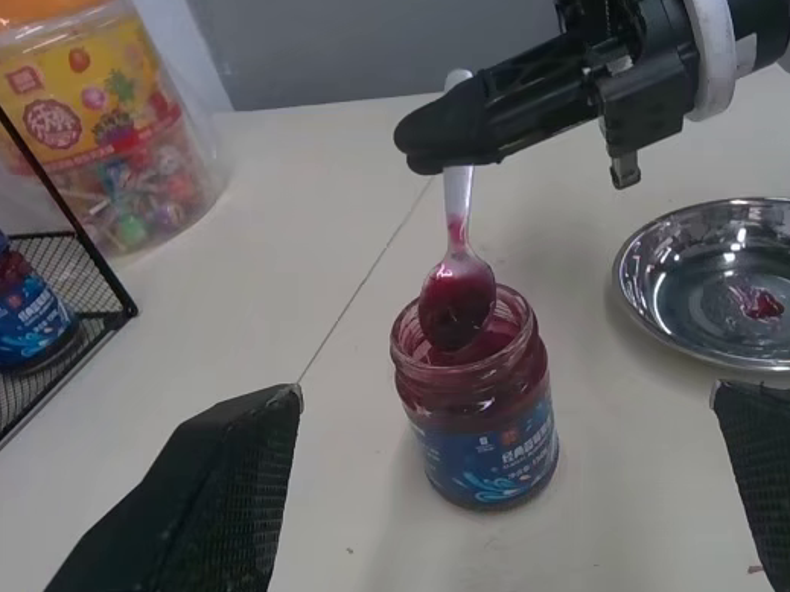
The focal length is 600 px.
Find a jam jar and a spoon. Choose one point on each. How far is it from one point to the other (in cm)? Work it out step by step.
Jam jar: pixel (478, 399), depth ≈ 21.4 cm
Spoon: pixel (457, 299), depth ≈ 21.3 cm
Gap in the image plane ≈ 3.6 cm
Depth gap = 21.4 − 21.3 = 0.1 cm
Total distance = √(gap in the image plane² + depth gap²) = √(3.6² + 0.1²) = 3.6 cm
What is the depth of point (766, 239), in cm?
33.6
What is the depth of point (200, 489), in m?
0.065
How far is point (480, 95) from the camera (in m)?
0.217
